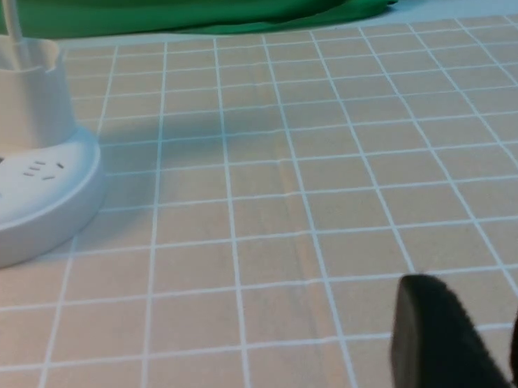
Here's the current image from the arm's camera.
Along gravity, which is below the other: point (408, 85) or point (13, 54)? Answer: point (408, 85)
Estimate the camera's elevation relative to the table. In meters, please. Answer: 0.254 m
